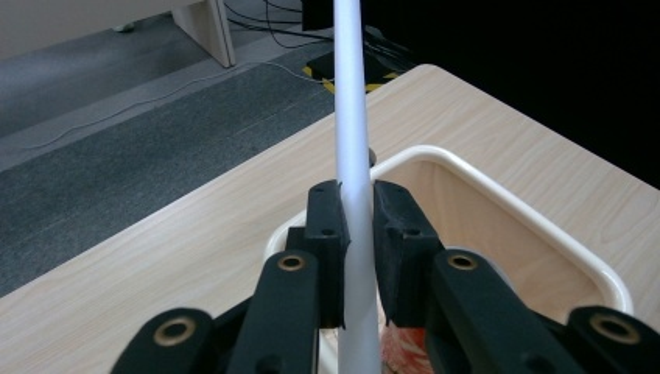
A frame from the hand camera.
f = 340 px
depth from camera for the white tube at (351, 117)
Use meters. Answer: The depth is 0.129 m.
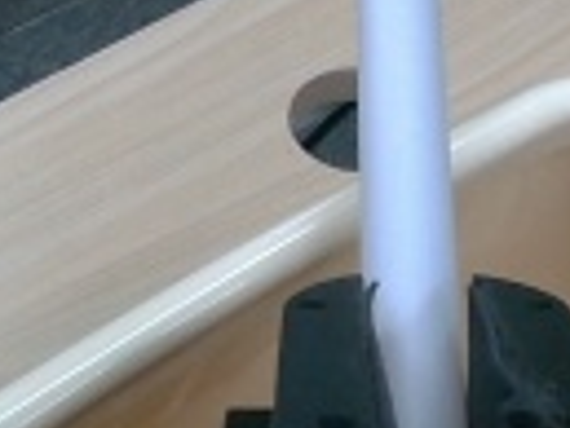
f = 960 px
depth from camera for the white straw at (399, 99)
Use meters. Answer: The depth is 0.132 m.
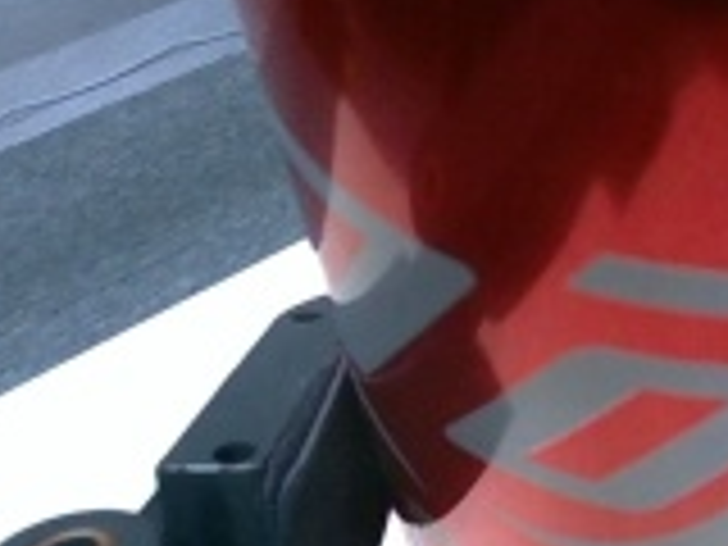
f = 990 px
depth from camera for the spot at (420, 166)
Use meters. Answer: The depth is 0.051 m.
